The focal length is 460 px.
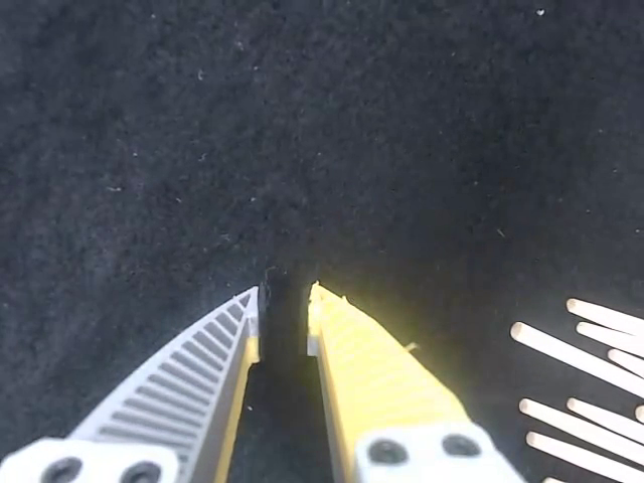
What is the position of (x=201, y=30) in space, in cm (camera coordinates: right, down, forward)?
(-2.9, -5.5, 12.3)

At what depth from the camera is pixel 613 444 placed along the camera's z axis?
5.92 inches

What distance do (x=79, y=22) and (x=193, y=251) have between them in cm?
6.6

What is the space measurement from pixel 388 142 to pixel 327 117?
0.019 meters

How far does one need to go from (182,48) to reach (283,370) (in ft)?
0.308

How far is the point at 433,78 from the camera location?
13.2cm

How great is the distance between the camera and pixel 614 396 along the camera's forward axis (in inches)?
5.87

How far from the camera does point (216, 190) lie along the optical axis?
12.7 cm

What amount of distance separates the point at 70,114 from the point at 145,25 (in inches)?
1.20

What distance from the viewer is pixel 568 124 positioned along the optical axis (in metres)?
0.139

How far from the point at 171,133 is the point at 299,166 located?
3.6cm

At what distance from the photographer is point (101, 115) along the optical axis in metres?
0.122

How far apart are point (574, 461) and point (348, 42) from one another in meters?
0.150

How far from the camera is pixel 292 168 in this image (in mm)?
129

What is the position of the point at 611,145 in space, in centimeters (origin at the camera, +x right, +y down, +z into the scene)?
(9.3, -2.8, 14.2)

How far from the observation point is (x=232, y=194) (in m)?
0.128

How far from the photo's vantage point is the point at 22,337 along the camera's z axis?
0.405 ft

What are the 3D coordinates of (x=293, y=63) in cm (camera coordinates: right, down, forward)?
(-0.5, -4.7, 12.7)
